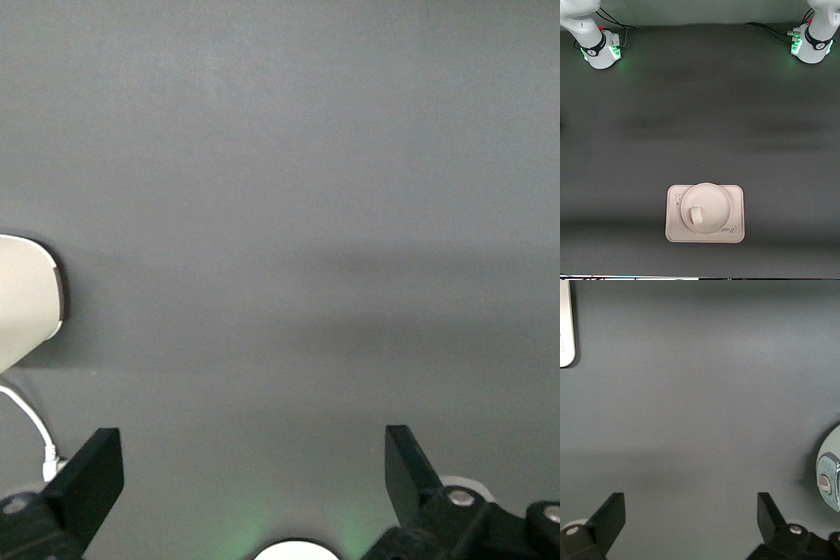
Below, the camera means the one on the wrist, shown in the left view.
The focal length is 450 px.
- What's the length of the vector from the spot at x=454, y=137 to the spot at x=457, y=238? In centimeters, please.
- Approx. 11.3cm.
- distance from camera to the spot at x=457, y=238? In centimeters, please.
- Approx. 52.0cm.
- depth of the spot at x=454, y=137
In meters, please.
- Approx. 0.488m.
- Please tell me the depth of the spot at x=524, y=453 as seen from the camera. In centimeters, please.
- Approx. 59.9cm.
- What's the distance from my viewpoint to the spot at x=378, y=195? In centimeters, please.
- Approx. 51.1cm.
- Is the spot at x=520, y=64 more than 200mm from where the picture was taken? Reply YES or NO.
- YES.
